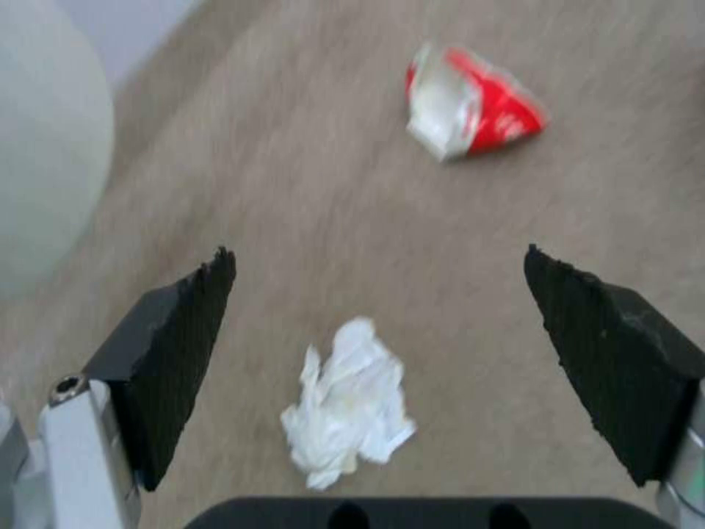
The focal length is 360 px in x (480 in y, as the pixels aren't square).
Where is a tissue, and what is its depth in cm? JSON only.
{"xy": [345, 405], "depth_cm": 30.6}
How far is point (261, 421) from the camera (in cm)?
33.5
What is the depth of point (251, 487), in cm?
31.2
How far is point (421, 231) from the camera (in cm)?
38.1
